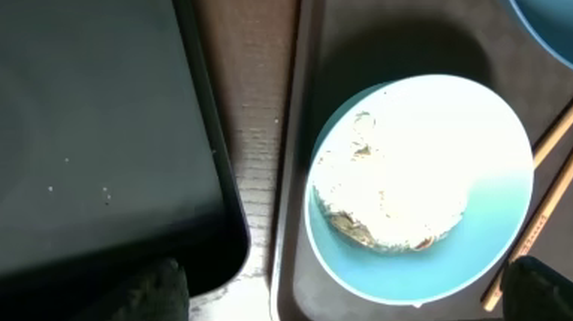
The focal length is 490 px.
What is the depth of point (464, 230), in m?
0.276
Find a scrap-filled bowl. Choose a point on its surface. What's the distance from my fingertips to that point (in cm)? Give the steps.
Where the fingertips would meet: at (337, 283), depth ≈ 9.5 cm
Scrap-filled bowl: at (422, 163), depth ≈ 27.0 cm
Ahead = object depth − fingertip depth = 27.0 − 9.5 = 17.5 cm
Right of the fingertips ≈ 4.6 cm
Down from the fingertips ≈ -0.5 cm
Total distance = √(ahead² + right² + down²) = √(17.5² + 4.6² + (-0.5)²) = 18.1 cm
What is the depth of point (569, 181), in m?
0.310
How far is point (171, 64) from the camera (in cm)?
23.7
